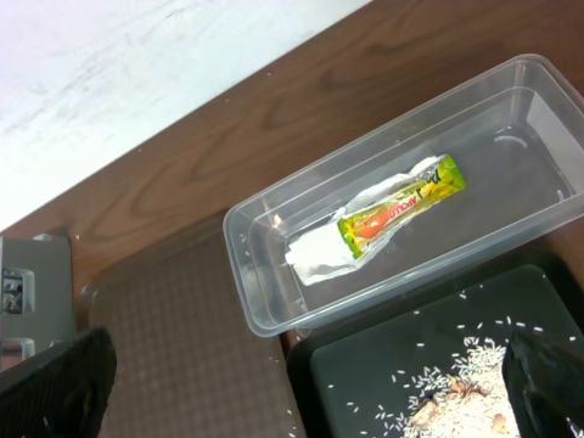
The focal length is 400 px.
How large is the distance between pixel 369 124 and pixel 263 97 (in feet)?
0.55

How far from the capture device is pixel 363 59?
1.669 feet

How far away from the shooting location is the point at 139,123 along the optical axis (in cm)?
60.3

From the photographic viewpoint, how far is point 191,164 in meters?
0.58

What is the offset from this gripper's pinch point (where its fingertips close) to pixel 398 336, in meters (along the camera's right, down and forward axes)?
(0.105, 0.084, 0.300)

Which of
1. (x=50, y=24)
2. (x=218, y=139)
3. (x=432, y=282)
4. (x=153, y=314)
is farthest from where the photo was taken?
(x=218, y=139)

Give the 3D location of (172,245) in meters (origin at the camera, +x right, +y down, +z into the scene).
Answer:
(-0.165, 0.036, 0.552)

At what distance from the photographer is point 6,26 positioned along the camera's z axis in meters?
0.43

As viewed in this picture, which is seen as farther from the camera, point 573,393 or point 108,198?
point 108,198

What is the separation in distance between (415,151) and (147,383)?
430mm

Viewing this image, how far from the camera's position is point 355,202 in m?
0.43

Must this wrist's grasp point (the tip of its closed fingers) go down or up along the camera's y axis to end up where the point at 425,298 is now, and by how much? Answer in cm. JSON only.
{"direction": "down", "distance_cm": 4.6}

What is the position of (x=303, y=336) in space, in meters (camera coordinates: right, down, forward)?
(0.013, 0.129, 0.435)

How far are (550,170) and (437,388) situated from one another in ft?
0.77

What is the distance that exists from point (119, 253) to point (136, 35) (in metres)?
0.30

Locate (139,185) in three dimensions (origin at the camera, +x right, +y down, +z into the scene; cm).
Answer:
(-23.5, -5.2, 61.5)

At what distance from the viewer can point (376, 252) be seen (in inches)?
16.46

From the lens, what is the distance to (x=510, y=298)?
0.36m

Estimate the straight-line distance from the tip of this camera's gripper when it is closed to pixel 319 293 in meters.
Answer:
0.35

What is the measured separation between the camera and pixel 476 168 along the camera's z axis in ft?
1.32

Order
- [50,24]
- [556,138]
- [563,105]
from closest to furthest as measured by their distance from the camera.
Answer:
[563,105], [556,138], [50,24]

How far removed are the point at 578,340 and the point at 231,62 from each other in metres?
0.51

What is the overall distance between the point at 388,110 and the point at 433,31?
0.12 meters

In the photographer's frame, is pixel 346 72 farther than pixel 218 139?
No

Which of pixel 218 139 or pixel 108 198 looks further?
pixel 108 198

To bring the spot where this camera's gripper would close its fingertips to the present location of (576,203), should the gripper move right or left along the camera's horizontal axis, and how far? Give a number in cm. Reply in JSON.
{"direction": "right", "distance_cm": 21.3}

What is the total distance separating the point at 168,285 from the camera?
0.54 metres
